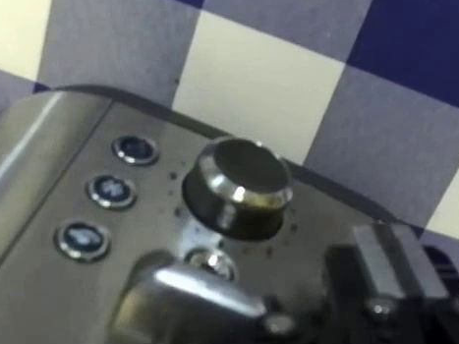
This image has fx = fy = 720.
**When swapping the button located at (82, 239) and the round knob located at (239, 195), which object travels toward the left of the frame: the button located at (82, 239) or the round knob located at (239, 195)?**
The round knob

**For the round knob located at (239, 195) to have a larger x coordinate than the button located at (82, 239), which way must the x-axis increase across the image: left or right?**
Right

